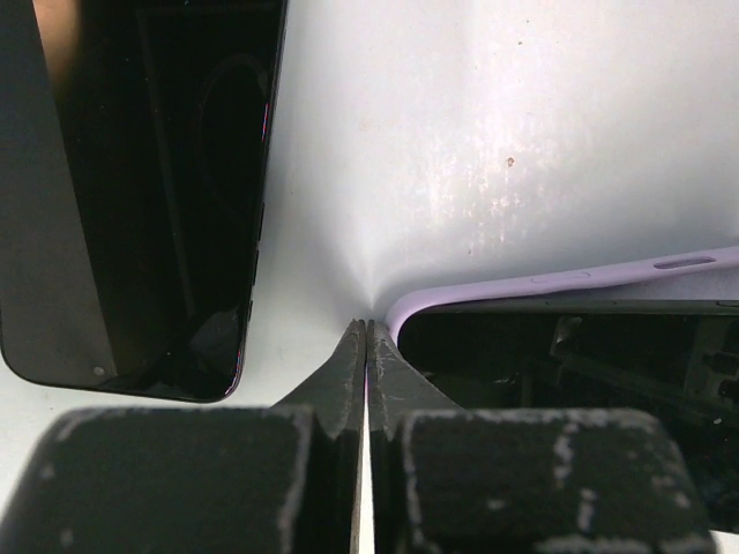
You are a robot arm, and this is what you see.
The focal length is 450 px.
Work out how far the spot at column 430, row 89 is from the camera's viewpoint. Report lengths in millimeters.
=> 126 millimeters or so.
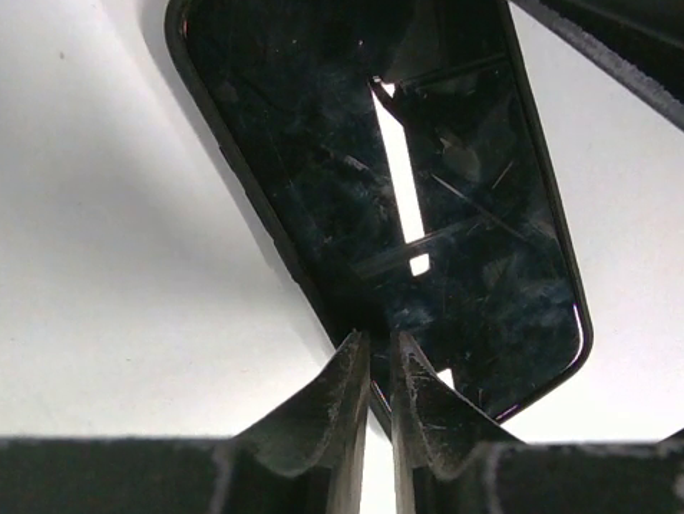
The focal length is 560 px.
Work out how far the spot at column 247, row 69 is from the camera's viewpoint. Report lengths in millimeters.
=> 122 millimeters or so.
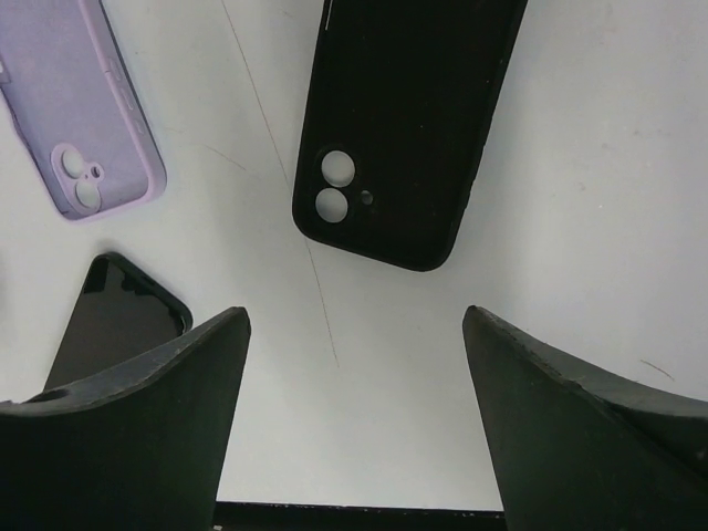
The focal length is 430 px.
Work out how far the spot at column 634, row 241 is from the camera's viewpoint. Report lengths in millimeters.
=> 174 millimeters or so.
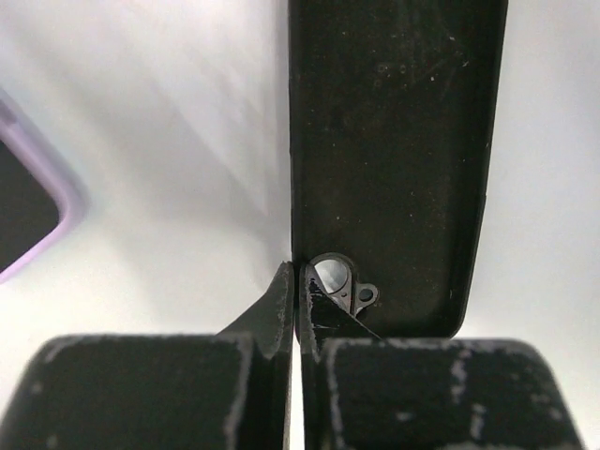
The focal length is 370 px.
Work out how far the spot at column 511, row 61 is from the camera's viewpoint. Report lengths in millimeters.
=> 132 millimeters or so.
